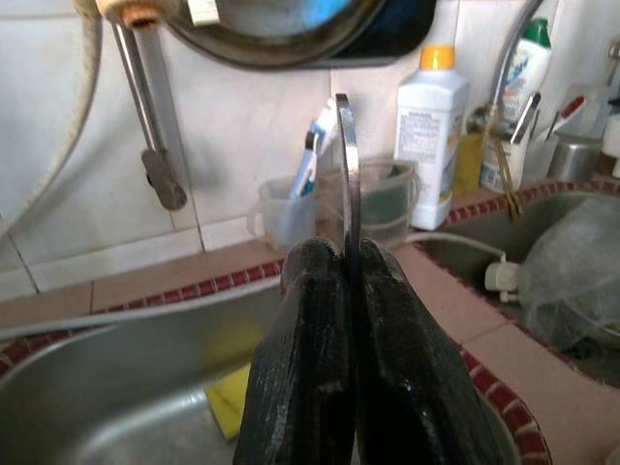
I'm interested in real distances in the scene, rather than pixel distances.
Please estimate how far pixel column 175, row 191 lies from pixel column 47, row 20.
0.184 metres
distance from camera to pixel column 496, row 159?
0.607 metres
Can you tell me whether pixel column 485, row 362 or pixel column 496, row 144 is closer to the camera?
Pixel column 485, row 362
